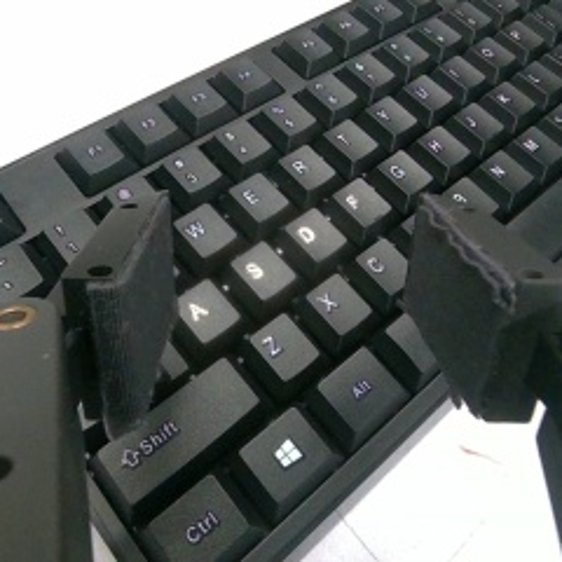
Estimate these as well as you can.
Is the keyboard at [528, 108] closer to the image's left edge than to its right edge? no
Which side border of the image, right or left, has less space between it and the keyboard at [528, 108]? right
